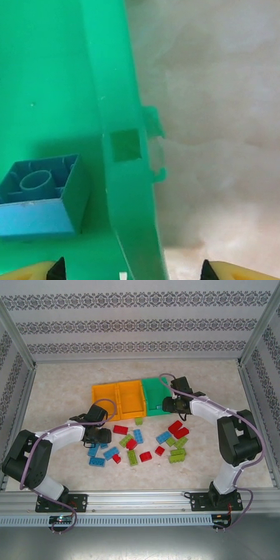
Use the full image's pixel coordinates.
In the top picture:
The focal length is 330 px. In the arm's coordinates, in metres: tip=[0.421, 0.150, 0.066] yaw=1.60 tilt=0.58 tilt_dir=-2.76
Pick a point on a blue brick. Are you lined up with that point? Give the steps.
Blue brick: at (34, 196)
Going straight down, the gripper lands at: (133, 276)
Error right in the picture ~ -0.043 m
Error up in the picture ~ 0.022 m
Picture right, in the arm's axes = (cos(yaw), sin(yaw)) = (cos(1.60), sin(1.60)) = (-0.029, 1.000)
Picture up, in the arm's axes = (-sin(yaw), cos(yaw)) = (-1.000, -0.029)
Move = error right * picture right + error up * picture up = -0.043 * (-0.029, 1.000) + 0.022 * (-1.000, -0.029) = (-0.021, -0.044) m
Target = tip + move = (0.421, 0.150) + (-0.021, -0.044) = (0.400, 0.106) m
Distance to move = sqrt((-0.021)**2 + (-0.044)**2) = 0.049 m
Lined up (within 0.02 m)? 0.049 >= 0.02, so no
